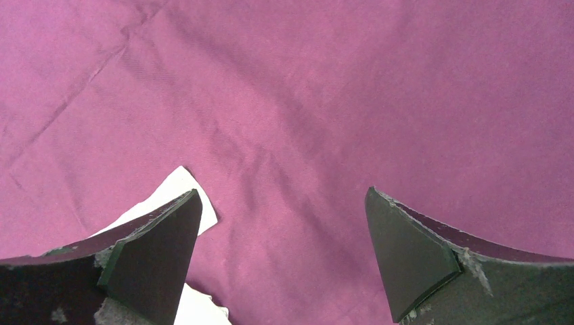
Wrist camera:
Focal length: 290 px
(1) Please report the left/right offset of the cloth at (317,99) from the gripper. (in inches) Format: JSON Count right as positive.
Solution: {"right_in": 1.1}
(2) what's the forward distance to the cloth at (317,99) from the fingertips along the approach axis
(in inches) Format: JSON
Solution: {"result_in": 4.4}
